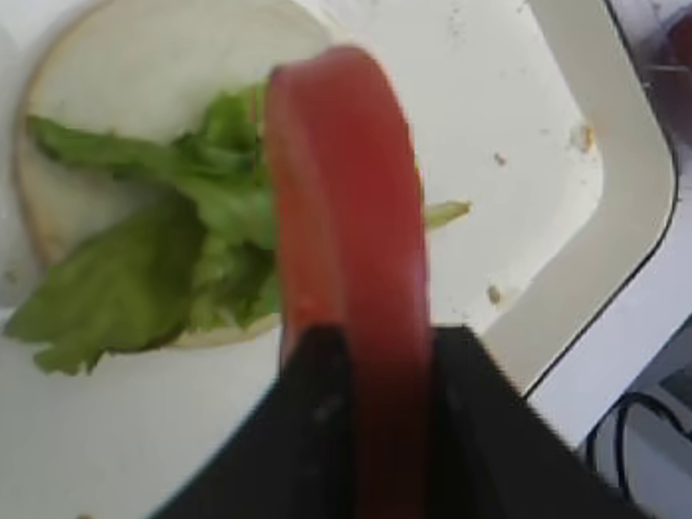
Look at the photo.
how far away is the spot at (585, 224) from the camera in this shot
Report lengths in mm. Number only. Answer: 337
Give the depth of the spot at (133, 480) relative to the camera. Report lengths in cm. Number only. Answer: 27.0
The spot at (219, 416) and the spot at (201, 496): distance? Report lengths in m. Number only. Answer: 0.200
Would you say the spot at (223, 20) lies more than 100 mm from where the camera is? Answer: Yes.
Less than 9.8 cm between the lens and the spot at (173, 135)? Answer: No.
